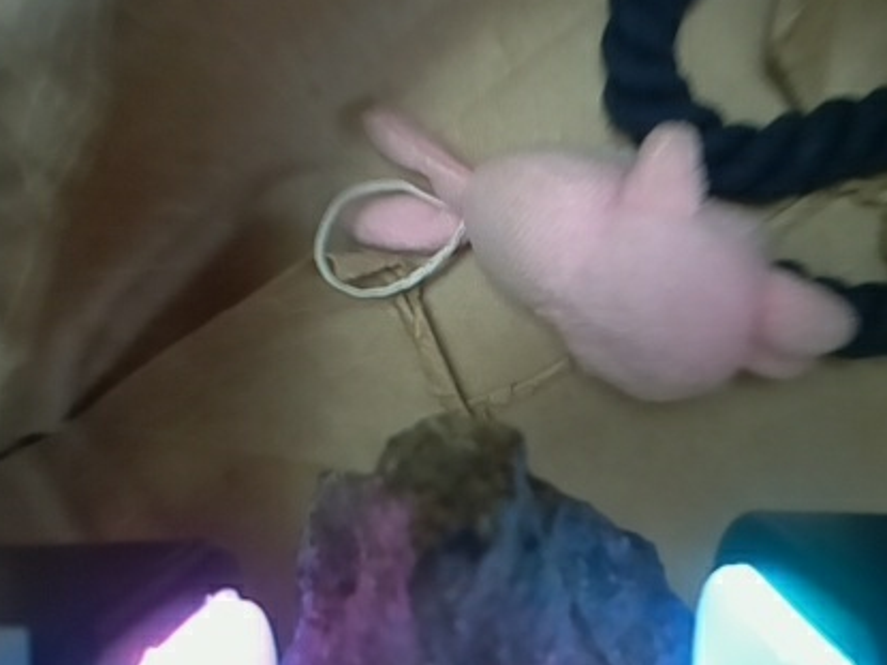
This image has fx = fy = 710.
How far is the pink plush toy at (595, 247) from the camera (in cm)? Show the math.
Actual span ≈ 4.4 cm
Edge pixels: (549, 327), (668, 124)
Span in pixels = √((668 − 549)² + (327 − 124)²) = 235 px
Distance = focal length × actual span ÷ span in pixels = 710 × 4.4 ÷ 235 = 13.3 cm
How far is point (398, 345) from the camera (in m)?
0.169
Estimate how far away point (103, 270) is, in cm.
15.4
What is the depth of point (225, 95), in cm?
14.4
